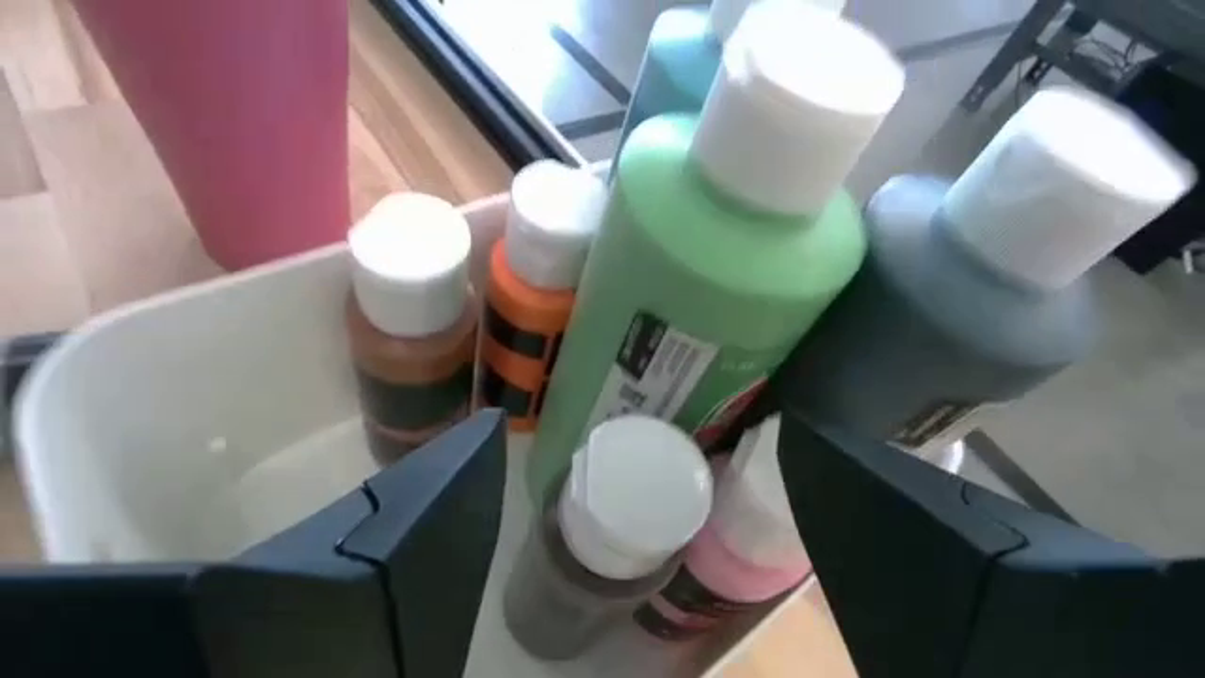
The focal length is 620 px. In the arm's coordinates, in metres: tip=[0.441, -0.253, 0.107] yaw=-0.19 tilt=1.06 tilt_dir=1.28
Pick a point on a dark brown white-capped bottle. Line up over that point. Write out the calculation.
Dark brown white-capped bottle: at (612, 537)
Spot straight below the gripper: (645, 463)
Offset right in the image ~ -0.005 m
Offset up in the image ~ -0.013 m
Image right, in the arm's axes = (cos(yaw), sin(yaw)) = (cos(-0.19), sin(-0.19)) = (0.982, -0.189)
Image up, in the arm's axes = (-sin(yaw), cos(yaw)) = (0.189, 0.982)
Move = offset right * image right + offset up * image up = -0.005 * (0.982, -0.189) + (-0.013) * (0.189, 0.982) = (-0.007, -0.012) m
Target = tip + move = (0.441, -0.253) + (-0.007, -0.012) = (0.434, -0.265) m
Distance to move = sqrt((-0.007)**2 + (-0.012)**2) = 0.014 m
Already lined up (within 0.02 m)? 0.014 < 0.02, so yes
